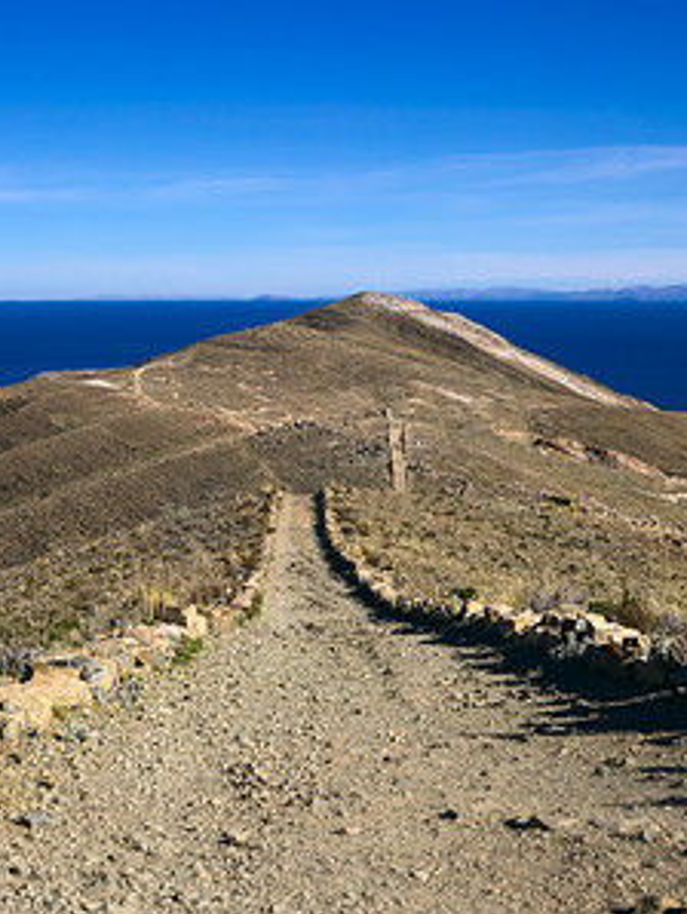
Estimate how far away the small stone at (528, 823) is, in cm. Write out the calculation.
Edges: (504, 824), (550, 825)
Real span ≈ 31.2 cm
Span in pixels = √((550 - 504)² + (825 - 824)²) = 46 px
Focal length ≈ 1070 px
Depth = focal length · real span / span in pixels = 1070 · 31.2 / 46 = 725.7 cm
